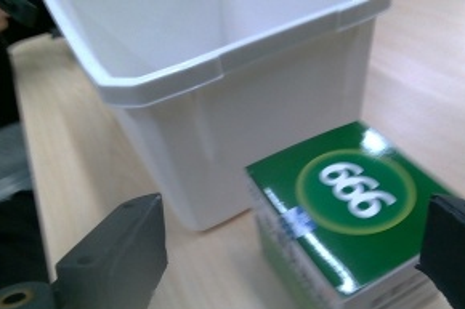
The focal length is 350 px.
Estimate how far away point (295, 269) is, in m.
0.168
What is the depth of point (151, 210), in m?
0.085
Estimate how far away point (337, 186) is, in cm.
16.6
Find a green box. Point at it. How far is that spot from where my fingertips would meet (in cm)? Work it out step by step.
Where the fingertips would meet: at (289, 212), depth ≈ 11.2 cm
Green box: at (342, 192), depth ≈ 16.3 cm
Ahead = object depth − fingertip depth = 16.3 − 11.2 = 5.1 cm
Right of the fingertips ≈ 2.8 cm
Down from the fingertips ≈ -0.6 cm
Distance = √(ahead² + right² + down²) = √(5.1² + 2.8² + (-0.6)²) = 5.8 cm
